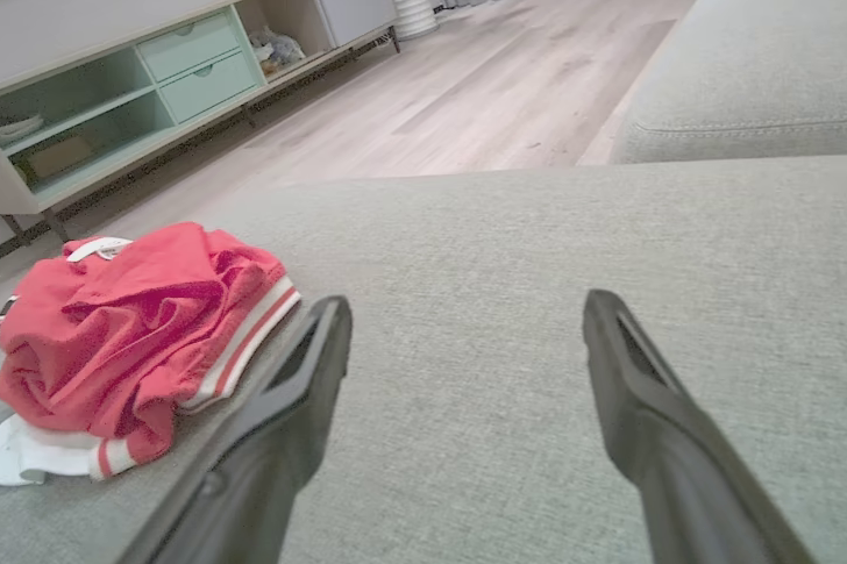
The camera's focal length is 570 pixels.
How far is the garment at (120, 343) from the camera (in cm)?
27.6
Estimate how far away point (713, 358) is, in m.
0.196
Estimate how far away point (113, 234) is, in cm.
176.6
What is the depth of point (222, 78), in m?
2.116
